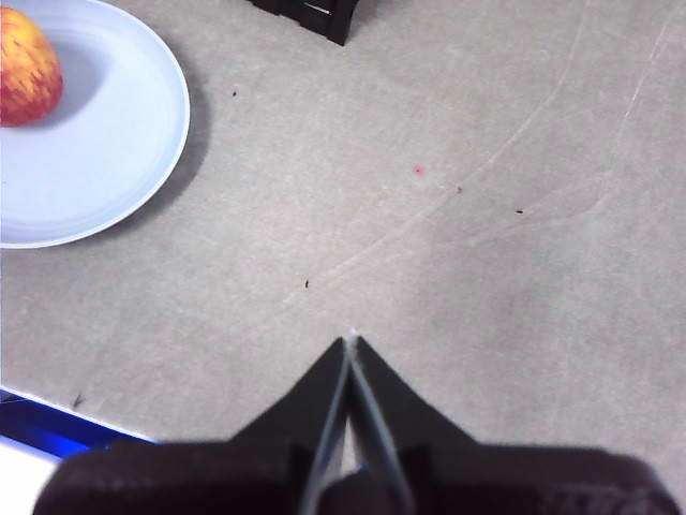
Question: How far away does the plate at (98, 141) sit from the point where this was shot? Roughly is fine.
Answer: 36 cm

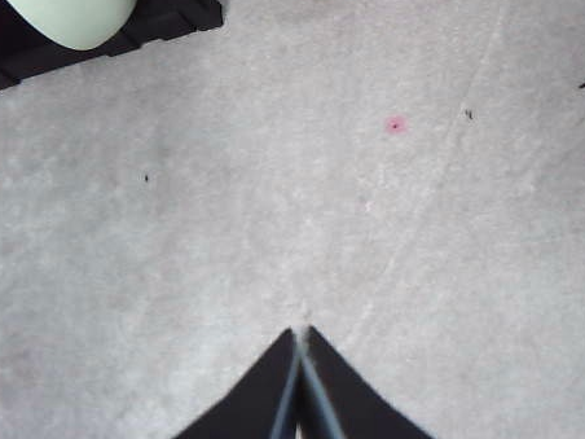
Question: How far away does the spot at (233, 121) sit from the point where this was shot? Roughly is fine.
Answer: 35 cm

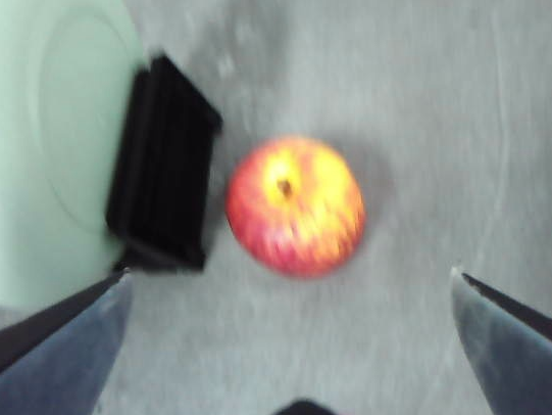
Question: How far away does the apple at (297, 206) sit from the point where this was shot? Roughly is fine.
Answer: 23 cm

